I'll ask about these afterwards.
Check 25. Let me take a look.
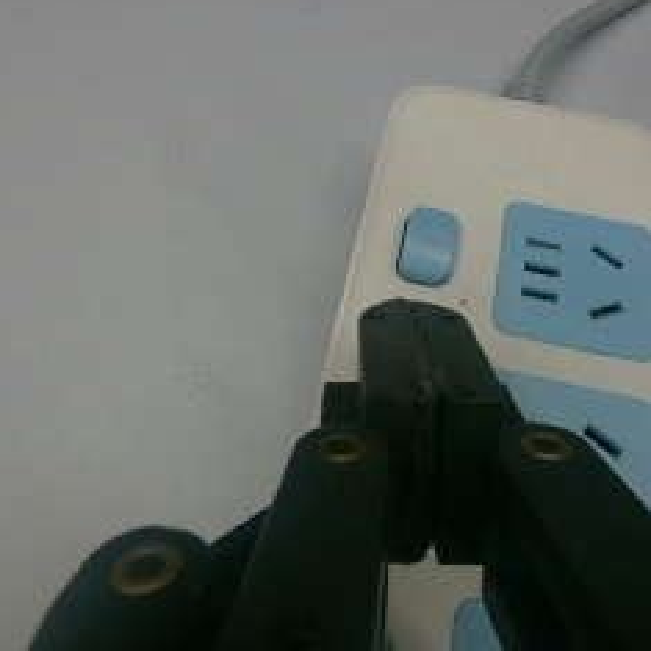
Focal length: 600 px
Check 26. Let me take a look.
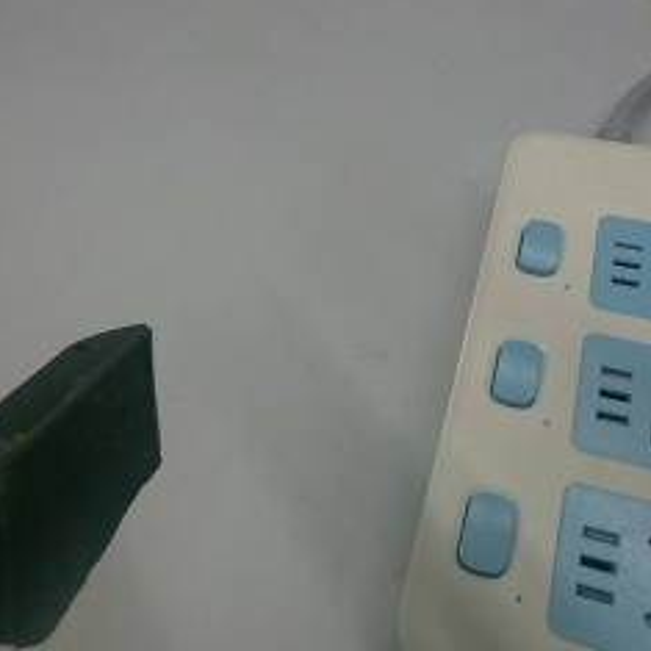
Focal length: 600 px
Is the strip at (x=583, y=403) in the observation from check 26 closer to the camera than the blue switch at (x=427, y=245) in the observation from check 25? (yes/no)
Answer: no
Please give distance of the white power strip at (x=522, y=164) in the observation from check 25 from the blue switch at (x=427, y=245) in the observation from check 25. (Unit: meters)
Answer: 0.034
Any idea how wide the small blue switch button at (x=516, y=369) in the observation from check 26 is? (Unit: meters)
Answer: 0.011
